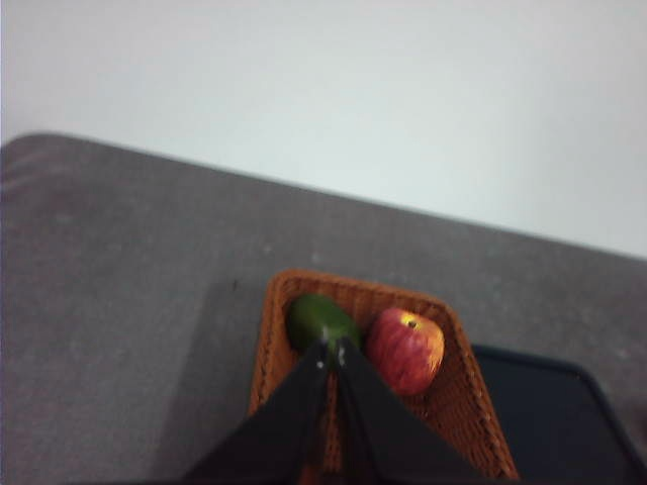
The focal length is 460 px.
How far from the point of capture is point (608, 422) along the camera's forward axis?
489mm

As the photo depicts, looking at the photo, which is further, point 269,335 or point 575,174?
point 575,174

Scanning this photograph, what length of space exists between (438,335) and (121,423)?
0.882 feet

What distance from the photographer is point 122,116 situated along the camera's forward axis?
0.690 m

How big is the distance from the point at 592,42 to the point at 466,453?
592 mm

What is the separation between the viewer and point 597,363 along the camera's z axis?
1.888 feet

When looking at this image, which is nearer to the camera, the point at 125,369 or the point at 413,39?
the point at 125,369

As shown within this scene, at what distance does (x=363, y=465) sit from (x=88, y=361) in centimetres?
38.8

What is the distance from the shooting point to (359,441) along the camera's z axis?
82 mm

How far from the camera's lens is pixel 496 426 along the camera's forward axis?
1.200 ft

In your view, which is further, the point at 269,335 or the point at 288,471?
the point at 269,335

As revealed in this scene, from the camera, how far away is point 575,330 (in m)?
0.620

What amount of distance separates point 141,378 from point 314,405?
1.165 feet

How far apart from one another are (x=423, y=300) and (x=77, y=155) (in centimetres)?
52.9

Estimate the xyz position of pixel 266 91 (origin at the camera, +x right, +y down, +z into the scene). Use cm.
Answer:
(-10.3, -22.1, 67.5)

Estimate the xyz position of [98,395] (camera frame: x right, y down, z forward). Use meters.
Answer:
(-0.191, 0.124, 0.372)

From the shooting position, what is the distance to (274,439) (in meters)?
0.079

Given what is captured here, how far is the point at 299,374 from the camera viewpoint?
0.103 meters

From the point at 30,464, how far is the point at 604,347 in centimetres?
63.4

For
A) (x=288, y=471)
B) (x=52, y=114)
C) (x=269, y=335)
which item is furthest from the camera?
(x=52, y=114)

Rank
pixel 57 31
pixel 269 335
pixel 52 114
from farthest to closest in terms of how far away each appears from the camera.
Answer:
1. pixel 52 114
2. pixel 57 31
3. pixel 269 335

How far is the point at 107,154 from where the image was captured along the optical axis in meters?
0.683

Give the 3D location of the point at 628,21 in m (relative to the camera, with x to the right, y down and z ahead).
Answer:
(0.405, -0.306, 0.637)
